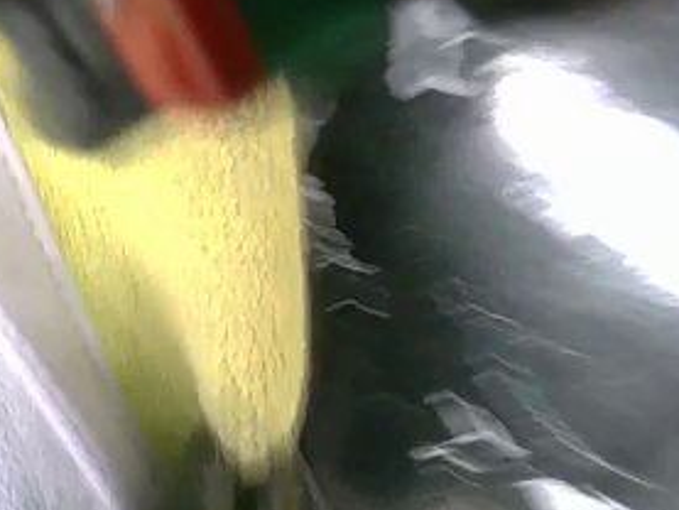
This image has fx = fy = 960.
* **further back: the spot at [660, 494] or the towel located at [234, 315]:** spot at [660, 494]
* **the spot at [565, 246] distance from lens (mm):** 148
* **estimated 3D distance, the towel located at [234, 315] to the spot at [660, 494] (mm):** 76
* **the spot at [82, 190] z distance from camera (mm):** 139
